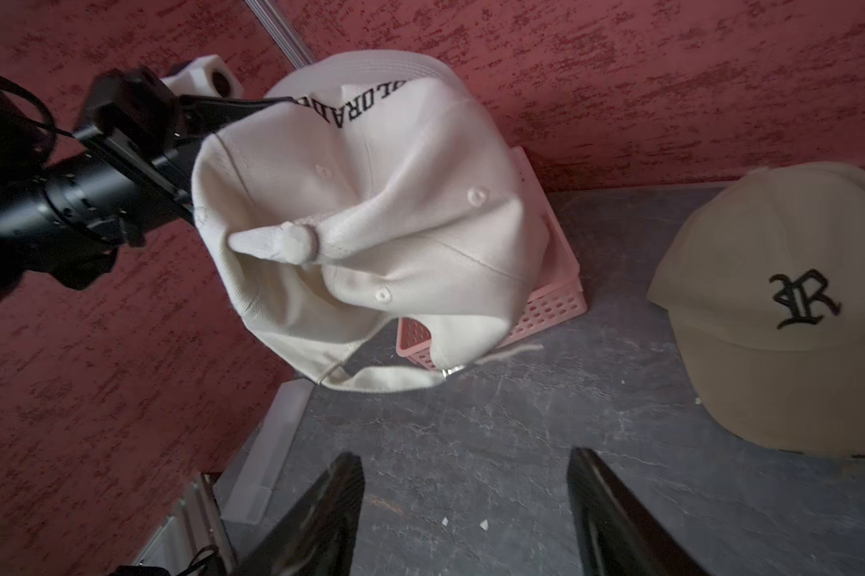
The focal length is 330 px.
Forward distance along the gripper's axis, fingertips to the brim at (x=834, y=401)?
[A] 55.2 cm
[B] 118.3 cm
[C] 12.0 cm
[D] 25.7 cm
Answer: C
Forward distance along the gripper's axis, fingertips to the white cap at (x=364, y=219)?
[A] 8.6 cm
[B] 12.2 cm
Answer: A
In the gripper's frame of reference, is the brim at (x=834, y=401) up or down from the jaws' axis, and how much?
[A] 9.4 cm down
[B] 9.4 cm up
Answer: A
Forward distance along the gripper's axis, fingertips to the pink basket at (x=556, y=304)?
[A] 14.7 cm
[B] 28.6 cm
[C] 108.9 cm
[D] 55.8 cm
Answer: B
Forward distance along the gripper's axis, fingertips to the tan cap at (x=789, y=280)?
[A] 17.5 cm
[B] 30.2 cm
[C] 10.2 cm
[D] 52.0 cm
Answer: A
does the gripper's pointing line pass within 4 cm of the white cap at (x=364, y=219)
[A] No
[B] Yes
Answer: A
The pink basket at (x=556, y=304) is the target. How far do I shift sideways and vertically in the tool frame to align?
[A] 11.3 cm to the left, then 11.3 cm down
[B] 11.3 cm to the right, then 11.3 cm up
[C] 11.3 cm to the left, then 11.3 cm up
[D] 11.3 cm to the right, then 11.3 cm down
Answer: D
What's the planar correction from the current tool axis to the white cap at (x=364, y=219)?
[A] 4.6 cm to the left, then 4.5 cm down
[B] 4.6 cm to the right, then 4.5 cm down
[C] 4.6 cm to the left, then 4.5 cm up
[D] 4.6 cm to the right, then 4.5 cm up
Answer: C
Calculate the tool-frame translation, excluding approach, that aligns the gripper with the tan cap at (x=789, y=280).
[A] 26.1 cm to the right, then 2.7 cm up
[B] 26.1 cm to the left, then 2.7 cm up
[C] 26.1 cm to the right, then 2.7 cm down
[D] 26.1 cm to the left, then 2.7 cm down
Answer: C
